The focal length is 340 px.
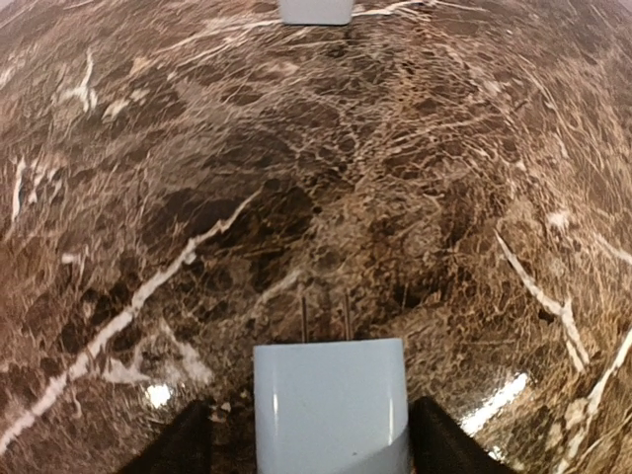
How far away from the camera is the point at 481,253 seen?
0.394 ft

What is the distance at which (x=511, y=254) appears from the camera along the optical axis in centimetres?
12.0

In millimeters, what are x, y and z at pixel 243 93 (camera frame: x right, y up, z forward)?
(-31, 69, 151)

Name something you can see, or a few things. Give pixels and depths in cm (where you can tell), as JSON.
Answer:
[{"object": "pale block", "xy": [316, 9]}, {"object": "light blue plug", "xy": [332, 410], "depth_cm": 7.7}]

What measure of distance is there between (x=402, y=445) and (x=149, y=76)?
20.0cm

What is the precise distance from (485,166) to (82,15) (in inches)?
12.49

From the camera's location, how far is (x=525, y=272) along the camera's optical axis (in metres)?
0.117

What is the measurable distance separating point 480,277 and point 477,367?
0.034m

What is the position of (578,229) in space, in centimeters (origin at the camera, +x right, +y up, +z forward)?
(12.6, 0.4, 12.3)

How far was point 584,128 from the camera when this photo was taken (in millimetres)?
146

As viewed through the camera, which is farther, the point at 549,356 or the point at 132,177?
the point at 132,177

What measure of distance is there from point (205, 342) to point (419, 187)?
0.328 feet

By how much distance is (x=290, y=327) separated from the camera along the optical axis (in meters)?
0.111

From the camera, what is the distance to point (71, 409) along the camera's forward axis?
9.8cm

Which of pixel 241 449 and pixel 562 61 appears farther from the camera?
pixel 562 61

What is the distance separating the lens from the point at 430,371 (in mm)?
105

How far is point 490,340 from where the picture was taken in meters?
0.108

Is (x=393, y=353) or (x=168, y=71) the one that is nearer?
(x=393, y=353)
